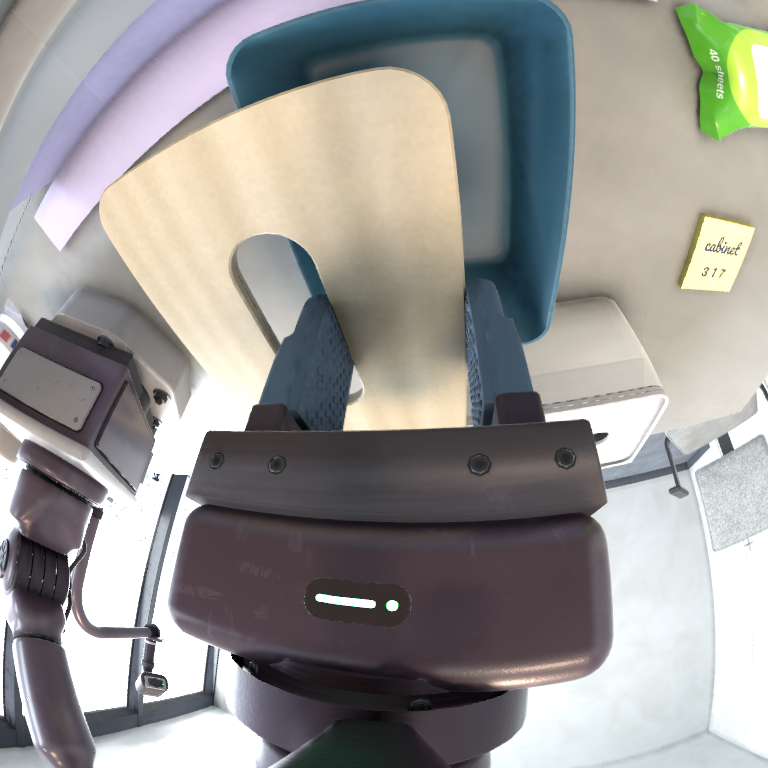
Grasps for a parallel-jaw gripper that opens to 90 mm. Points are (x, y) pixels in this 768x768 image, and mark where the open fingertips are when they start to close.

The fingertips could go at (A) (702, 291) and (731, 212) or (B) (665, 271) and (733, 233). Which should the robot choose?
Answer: A

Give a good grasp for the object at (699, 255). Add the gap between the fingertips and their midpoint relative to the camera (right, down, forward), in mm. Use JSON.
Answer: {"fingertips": [[704, 291], [725, 210]], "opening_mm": 90, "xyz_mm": [299, -118, 174]}

